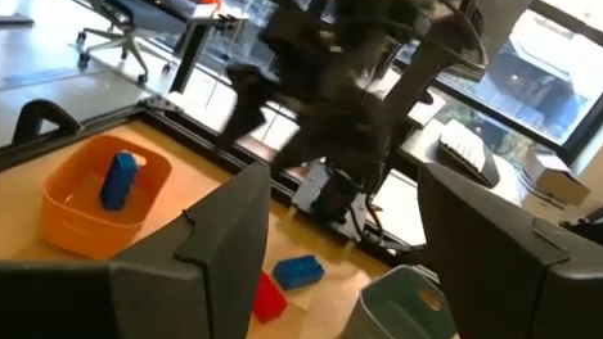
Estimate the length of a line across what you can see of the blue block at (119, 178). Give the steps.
Actual size: about 6.9 cm
Endpoints: (108, 209), (129, 154)
Size in pixels = sqrt((129 - 108)^2 + (209 - 154)^2) = 59 px
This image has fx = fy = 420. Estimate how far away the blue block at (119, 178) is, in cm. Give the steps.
Depth = focal length * actual size / size in pixels = 420 * 6.9 / 59 = 49.1 cm
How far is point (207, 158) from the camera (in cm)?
71.2
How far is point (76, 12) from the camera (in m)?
3.65
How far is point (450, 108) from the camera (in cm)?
346.5
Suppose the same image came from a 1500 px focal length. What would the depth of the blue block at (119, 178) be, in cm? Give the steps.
Depth = focal length * actual size / size in pixels = 1500 * 6.9 / 59 = 175.4 cm
